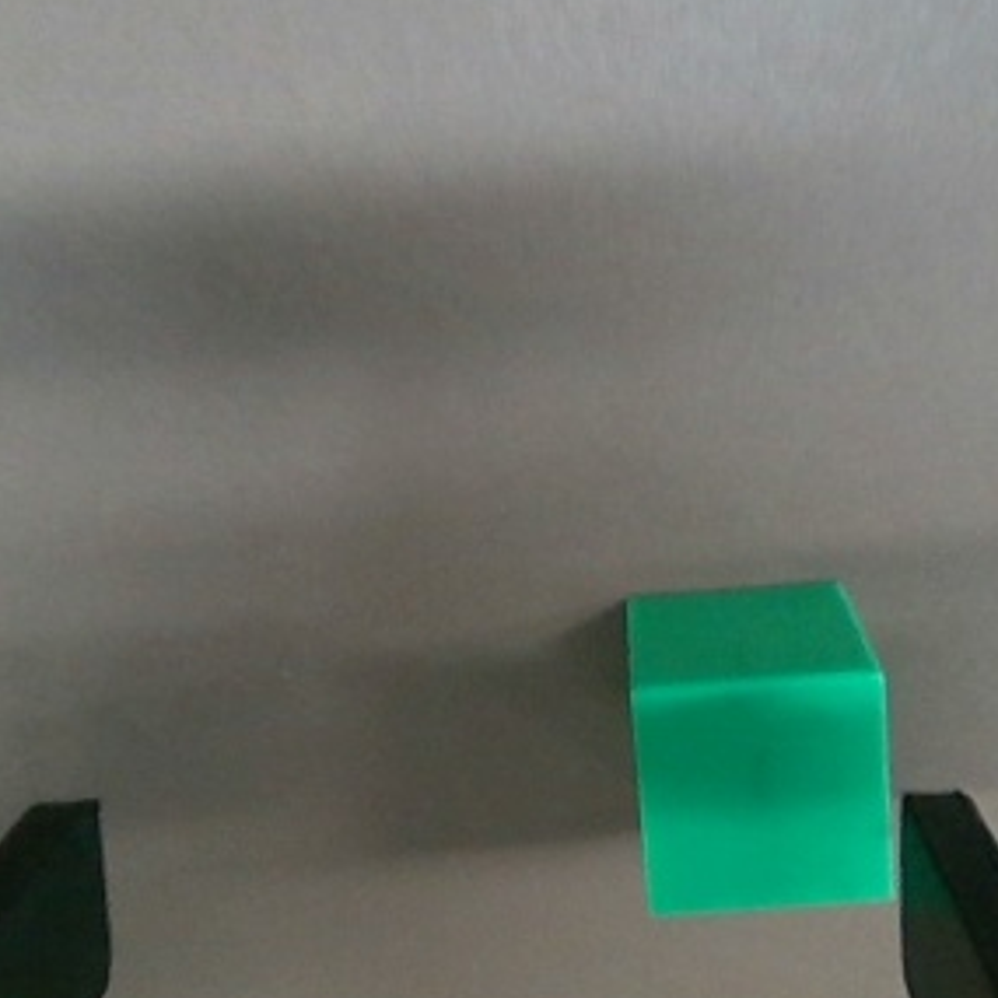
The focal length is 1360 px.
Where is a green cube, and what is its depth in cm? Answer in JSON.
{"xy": [761, 691], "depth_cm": 18.4}
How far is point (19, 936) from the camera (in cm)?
12.7
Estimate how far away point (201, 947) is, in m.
0.227
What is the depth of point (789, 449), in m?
0.210
